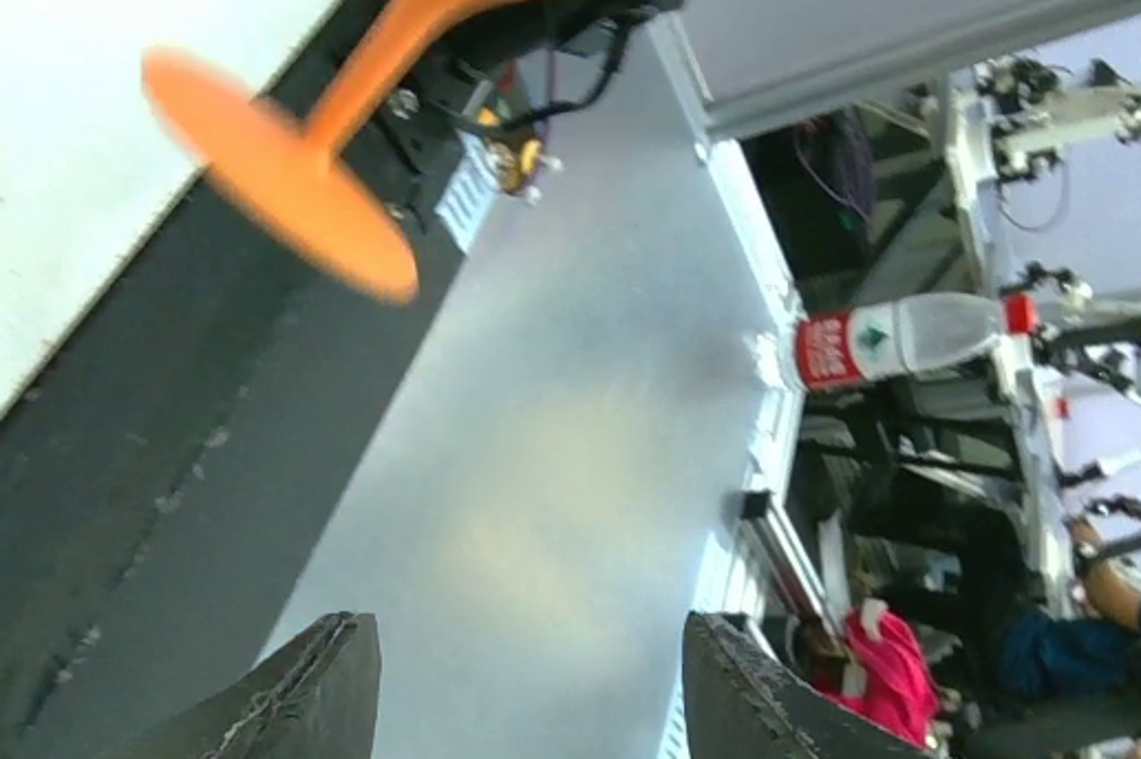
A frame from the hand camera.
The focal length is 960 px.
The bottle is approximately 64 mm in width.
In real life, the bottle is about 200 mm long.
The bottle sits 828 mm from the camera.
